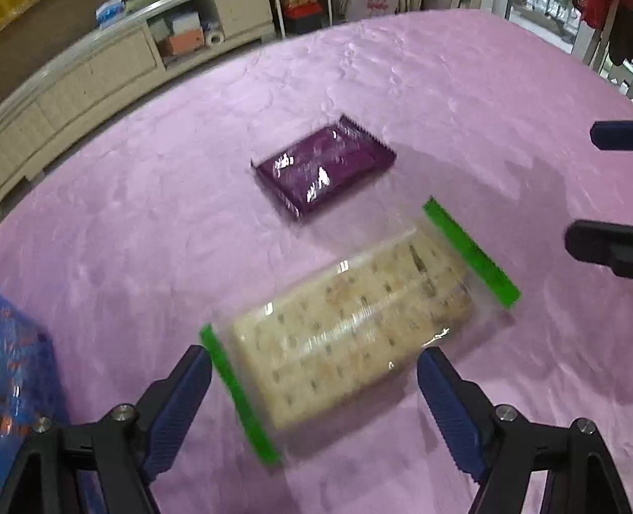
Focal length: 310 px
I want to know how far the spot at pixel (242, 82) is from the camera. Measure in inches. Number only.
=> 9.4
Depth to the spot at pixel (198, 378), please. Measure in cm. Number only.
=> 9.2
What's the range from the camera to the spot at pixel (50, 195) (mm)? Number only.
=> 204
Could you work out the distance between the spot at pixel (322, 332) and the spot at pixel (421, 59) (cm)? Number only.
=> 26.6
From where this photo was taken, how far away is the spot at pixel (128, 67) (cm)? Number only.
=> 87.7
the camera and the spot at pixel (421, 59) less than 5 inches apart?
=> No.
